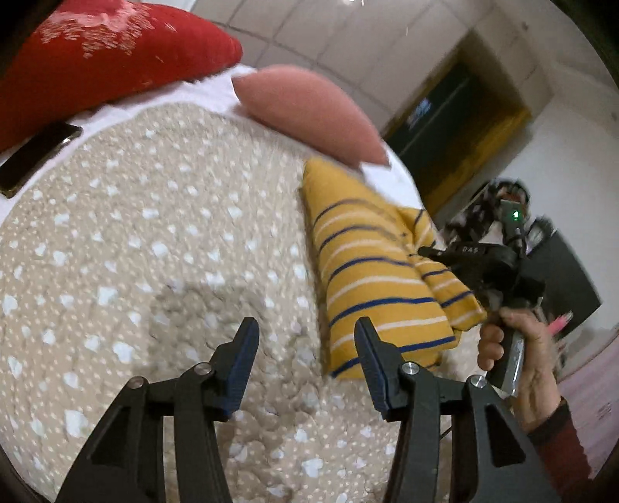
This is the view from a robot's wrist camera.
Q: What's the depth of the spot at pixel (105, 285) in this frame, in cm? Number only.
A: 12.9
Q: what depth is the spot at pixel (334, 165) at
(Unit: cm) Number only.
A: 54.0
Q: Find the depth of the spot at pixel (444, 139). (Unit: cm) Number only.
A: 253.4
